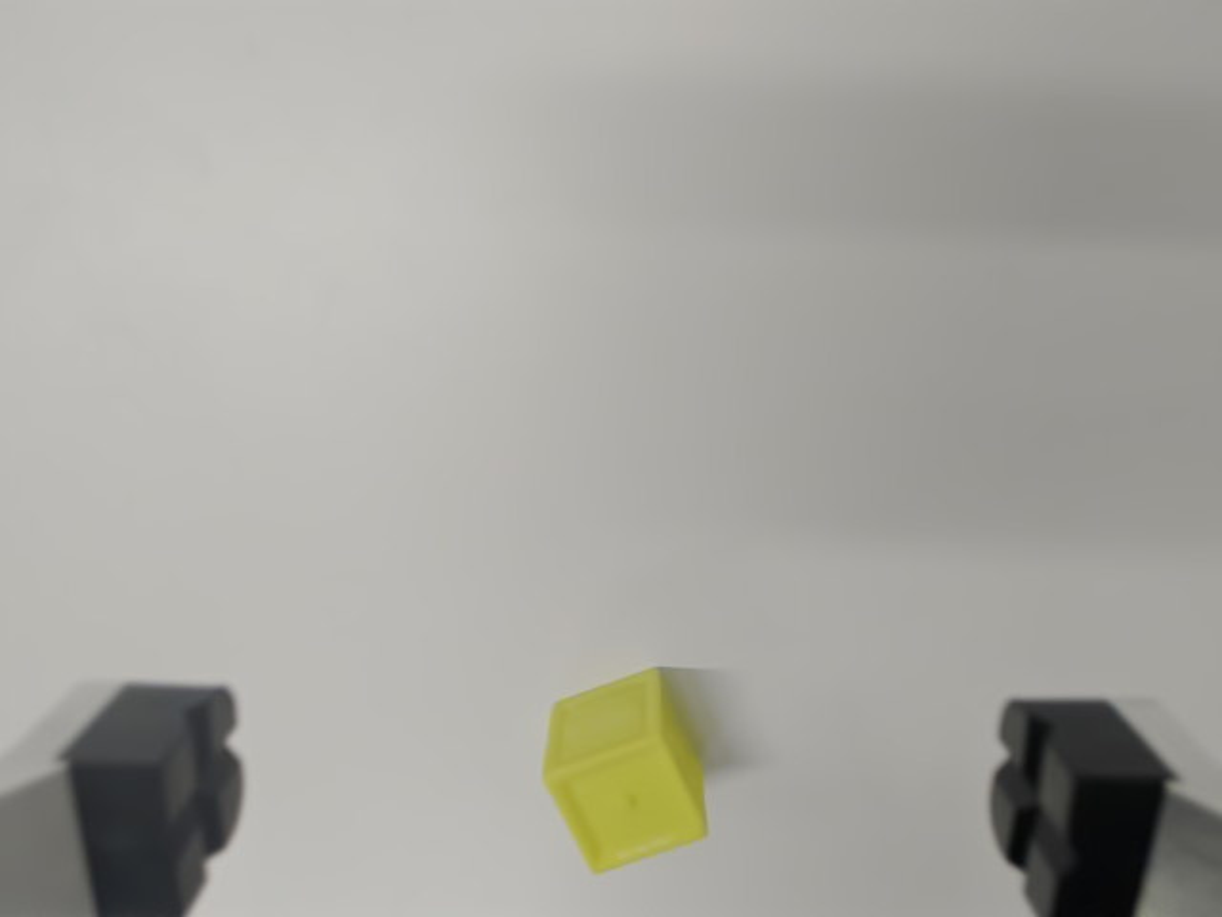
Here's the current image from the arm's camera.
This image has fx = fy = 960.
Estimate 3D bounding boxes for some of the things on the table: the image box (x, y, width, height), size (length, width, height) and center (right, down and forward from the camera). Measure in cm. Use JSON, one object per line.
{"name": "yellow cube", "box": [544, 669, 162, 204], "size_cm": [6.1, 5.9, 5.2], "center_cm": [0.9, 13.7, 43.6]}

